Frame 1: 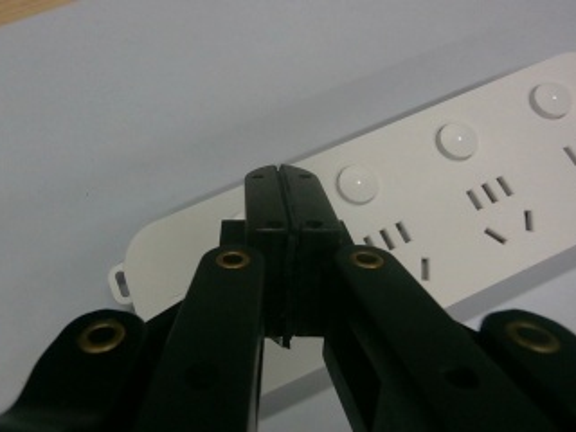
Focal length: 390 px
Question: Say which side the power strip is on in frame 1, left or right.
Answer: Right.

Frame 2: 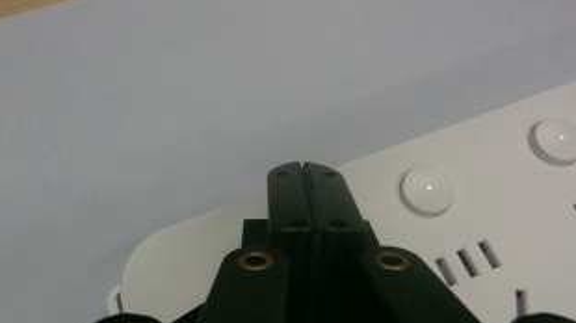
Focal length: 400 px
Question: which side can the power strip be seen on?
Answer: Right.

